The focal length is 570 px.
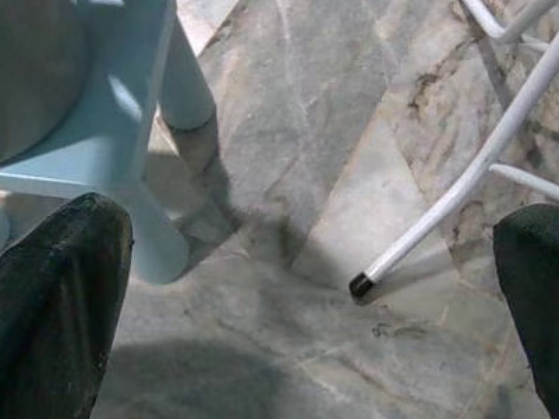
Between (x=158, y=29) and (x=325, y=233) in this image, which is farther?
(x=325, y=233)

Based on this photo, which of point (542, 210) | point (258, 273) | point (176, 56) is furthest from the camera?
point (258, 273)

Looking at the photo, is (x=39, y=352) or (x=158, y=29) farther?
(x=158, y=29)

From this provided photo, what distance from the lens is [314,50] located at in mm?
932

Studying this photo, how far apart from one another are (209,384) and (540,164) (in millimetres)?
595

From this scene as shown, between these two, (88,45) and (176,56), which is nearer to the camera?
(88,45)

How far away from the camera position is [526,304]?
3.63 inches

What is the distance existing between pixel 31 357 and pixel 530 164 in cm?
91.8

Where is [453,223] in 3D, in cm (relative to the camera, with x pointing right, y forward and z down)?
(25.8, 83.8, 2.1)

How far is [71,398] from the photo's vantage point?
2.92 inches

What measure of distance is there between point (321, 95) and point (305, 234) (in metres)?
0.237

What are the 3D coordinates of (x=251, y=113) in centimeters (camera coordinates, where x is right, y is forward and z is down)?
(-4.4, 88.8, -15.2)

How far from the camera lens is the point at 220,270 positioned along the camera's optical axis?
802mm

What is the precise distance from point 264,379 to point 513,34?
571 mm

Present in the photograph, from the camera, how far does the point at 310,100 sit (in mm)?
899

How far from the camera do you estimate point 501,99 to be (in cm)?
91.6

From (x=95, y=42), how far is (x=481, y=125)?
60.4 centimetres

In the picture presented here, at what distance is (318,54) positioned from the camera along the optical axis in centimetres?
92.9

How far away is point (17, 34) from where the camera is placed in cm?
44.3

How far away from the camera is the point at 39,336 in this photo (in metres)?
0.064

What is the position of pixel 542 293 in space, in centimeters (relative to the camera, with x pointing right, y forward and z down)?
(4.0, 8.7, 1.3)

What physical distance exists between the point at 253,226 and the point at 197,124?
18.1 centimetres

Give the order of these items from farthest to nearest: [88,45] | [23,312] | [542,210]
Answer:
[88,45] > [542,210] > [23,312]
